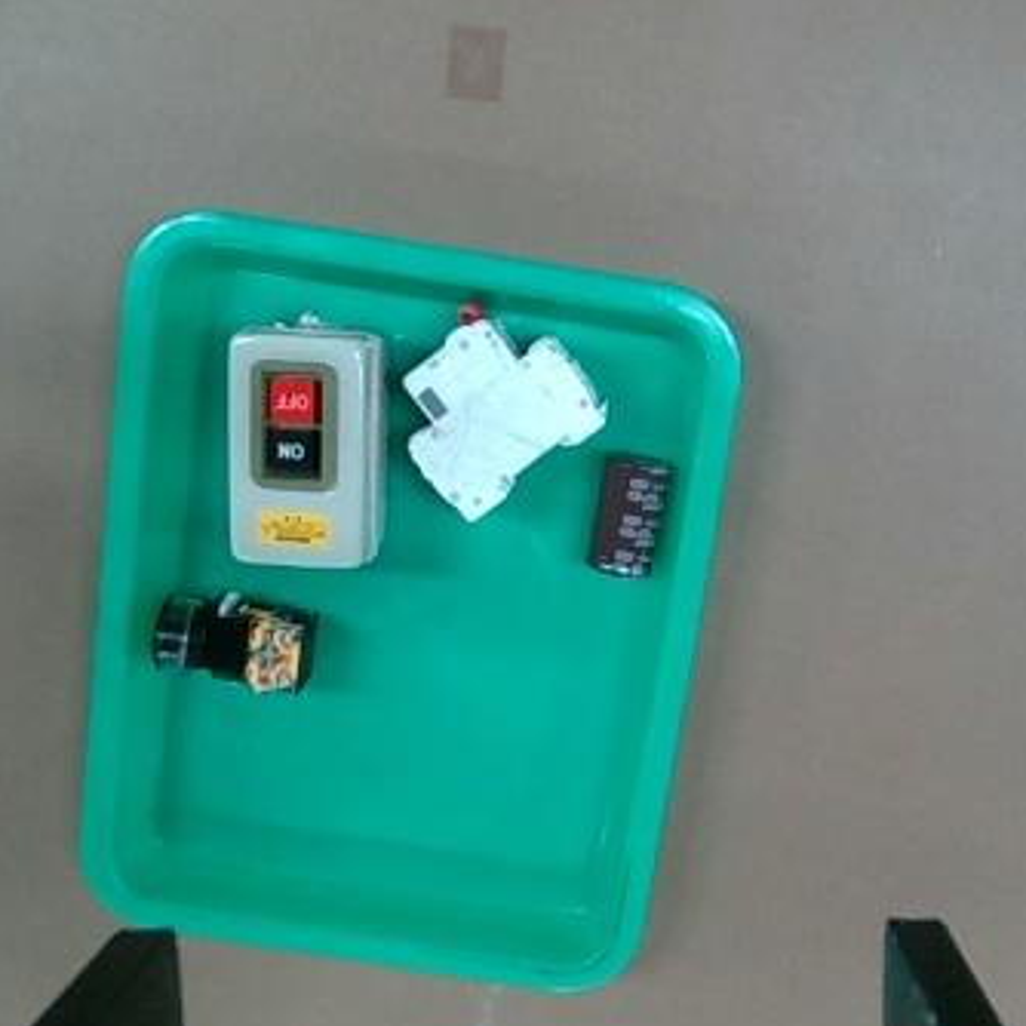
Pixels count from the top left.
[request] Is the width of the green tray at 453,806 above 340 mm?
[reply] No.
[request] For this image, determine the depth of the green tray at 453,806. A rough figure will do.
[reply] Depth: 0.57 m.
